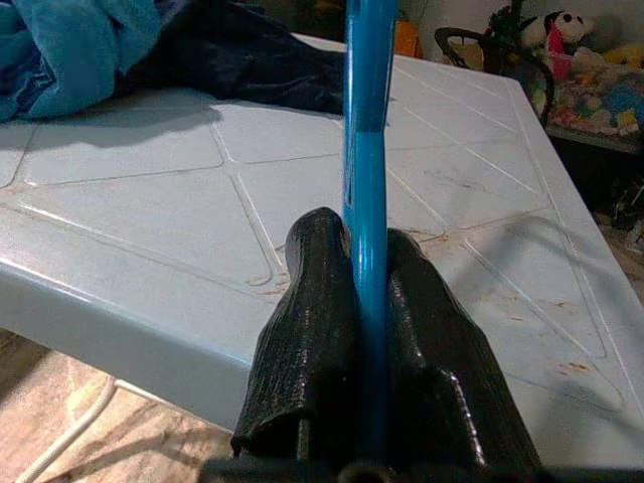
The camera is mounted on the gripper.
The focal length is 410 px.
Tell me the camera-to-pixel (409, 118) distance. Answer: 39.5 cm
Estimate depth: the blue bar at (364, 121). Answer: 8.9 cm
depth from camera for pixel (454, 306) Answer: 6.8 cm
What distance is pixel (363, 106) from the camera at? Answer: 8.7 cm
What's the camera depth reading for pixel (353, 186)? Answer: 8.6 cm
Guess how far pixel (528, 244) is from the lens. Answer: 23.3 cm
